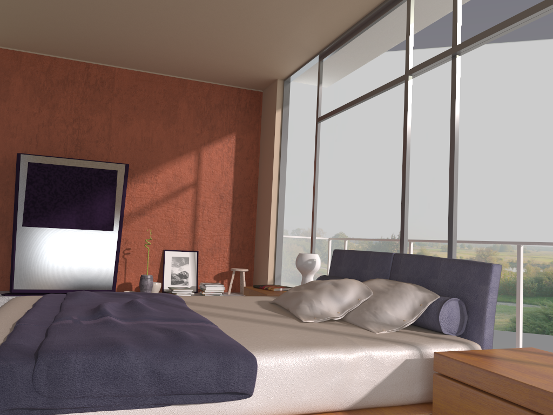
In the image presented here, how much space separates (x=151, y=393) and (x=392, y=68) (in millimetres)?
23238

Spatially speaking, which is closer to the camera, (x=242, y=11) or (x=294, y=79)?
(x=242, y=11)

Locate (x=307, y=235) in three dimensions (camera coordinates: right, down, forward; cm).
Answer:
(150, 137, 2351)

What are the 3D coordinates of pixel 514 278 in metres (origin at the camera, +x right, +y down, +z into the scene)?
(10.21, 3.04, 20.51)

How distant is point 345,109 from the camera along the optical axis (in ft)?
16.1

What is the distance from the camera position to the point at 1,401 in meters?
1.48

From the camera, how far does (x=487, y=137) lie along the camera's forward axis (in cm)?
2132

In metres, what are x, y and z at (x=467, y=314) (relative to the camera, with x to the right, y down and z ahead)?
(0.98, 0.55, 2.46)

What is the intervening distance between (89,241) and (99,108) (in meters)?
1.73

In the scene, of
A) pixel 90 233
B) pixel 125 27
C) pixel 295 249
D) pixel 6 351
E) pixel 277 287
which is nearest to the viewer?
pixel 6 351

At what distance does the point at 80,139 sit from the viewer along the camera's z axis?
5.99m

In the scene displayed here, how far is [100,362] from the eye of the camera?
160cm

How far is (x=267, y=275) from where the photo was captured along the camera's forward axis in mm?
6210

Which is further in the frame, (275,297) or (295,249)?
(295,249)

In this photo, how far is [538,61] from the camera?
20.9 metres

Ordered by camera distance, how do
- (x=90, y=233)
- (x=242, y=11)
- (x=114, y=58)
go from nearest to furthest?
1. (x=242, y=11)
2. (x=90, y=233)
3. (x=114, y=58)

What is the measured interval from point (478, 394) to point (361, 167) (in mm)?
21602

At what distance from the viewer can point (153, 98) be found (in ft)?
20.8

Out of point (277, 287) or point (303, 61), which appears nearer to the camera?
point (277, 287)

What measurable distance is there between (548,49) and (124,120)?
2094 cm

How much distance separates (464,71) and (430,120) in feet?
8.70

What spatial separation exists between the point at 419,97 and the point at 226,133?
17829 mm

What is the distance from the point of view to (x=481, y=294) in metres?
2.40
